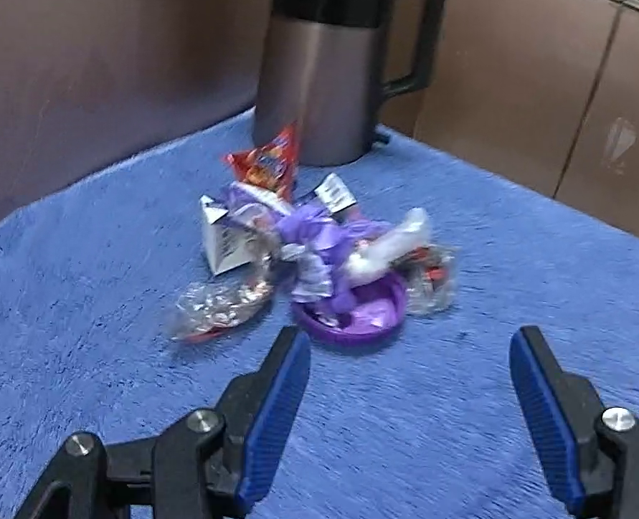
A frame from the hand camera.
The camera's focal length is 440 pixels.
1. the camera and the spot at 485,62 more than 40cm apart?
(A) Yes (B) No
(A)
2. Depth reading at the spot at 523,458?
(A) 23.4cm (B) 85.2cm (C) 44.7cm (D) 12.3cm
(A)
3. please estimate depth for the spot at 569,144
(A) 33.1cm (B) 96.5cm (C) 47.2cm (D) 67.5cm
(B)
